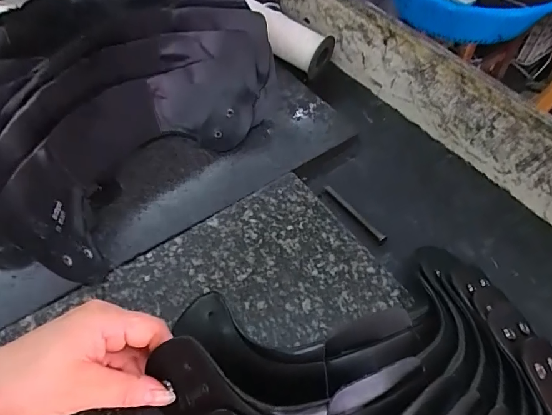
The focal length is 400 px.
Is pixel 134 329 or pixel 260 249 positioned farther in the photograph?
pixel 260 249

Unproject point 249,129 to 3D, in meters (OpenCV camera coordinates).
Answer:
(-0.030, -0.090, 0.460)

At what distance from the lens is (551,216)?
409 mm

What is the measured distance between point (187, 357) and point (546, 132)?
0.367 metres

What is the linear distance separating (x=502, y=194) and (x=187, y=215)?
339mm

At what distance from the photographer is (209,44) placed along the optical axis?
45.0 centimetres

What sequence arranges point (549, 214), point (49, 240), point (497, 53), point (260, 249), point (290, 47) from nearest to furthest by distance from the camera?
point (49, 240) → point (260, 249) → point (549, 214) → point (290, 47) → point (497, 53)

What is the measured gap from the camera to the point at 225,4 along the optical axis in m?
0.438

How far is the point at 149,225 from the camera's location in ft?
1.303

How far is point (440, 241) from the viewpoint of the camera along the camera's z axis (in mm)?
387

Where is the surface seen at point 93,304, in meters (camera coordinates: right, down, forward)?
(-0.117, 0.062, 0.258)

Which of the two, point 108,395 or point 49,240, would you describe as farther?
point 49,240

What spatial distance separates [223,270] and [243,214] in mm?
63

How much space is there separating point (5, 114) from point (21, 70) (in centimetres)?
6.3

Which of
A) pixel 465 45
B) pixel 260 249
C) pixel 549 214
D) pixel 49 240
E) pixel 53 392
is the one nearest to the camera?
pixel 53 392

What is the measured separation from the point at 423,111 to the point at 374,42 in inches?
4.20

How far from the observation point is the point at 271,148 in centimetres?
45.1

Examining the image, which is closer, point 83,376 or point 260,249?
point 83,376

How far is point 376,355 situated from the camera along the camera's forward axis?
0.273 meters

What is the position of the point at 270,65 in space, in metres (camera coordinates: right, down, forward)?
(-0.006, -0.163, 0.461)

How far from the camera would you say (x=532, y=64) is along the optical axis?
158.0cm

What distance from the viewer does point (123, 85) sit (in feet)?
1.378

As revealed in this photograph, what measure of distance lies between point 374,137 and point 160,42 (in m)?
0.264
